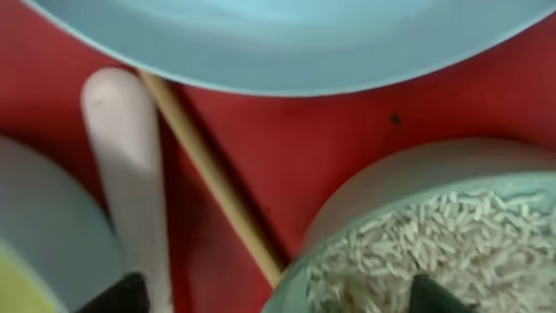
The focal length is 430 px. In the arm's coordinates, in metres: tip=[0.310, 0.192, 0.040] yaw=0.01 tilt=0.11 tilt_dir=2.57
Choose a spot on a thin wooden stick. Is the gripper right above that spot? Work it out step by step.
Thin wooden stick: at (211, 174)
Spot straight below the gripper: (291, 190)
Gap right in the image: about -0.025 m
Gap up in the image: about 0.007 m
Image right, in the arm's axes = (cos(yaw), sin(yaw)) = (cos(0.01), sin(0.01)) = (1.000, 0.010)
Image up, in the arm's axes = (-sin(yaw), cos(yaw)) = (-0.010, 1.000)
Move = gap right * image right + gap up * image up = -0.025 * (1.000, 0.010) + 0.007 * (-0.010, 1.000) = (-0.025, 0.007) m
Goal = tip + move = (0.310, 0.192) + (-0.025, 0.007) = (0.285, 0.199) m
Length of the move = sqrt((-0.025)^2 + 0.007^2) = 0.026 m
Lined up (within 0.02 m)? 0.026 >= 0.02, so no
